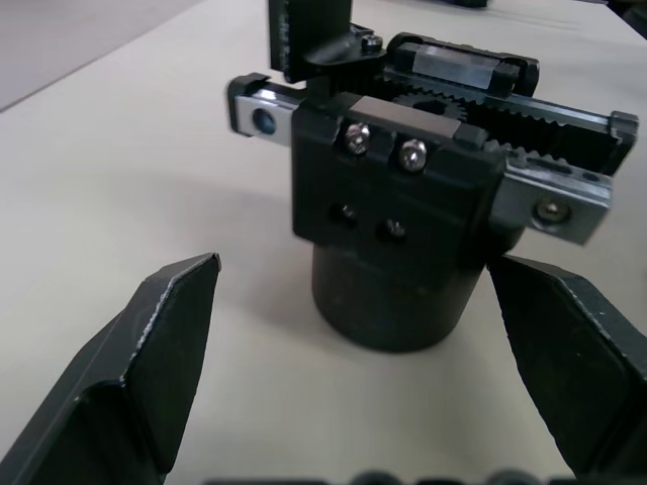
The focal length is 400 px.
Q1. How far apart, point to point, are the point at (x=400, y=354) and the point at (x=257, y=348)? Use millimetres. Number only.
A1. 39

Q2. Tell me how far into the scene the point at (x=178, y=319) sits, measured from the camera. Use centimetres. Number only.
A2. 7.3

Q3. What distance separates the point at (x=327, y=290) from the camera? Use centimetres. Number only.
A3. 10.7

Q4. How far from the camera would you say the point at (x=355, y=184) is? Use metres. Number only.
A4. 0.072

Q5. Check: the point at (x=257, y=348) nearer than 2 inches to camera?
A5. No.

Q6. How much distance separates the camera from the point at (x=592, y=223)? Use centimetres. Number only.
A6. 6.7

